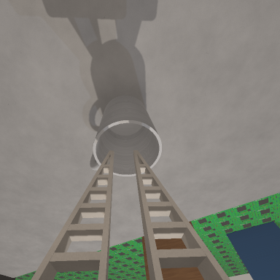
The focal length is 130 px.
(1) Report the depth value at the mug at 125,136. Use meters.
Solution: About 0.247 m.
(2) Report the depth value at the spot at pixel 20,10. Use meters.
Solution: About 0.147 m.
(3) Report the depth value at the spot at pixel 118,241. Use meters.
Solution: About 0.474 m.
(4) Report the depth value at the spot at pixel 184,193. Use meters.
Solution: About 0.367 m.
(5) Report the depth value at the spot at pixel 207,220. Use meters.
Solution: About 1.681 m.
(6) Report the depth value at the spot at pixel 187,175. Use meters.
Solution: About 0.331 m.
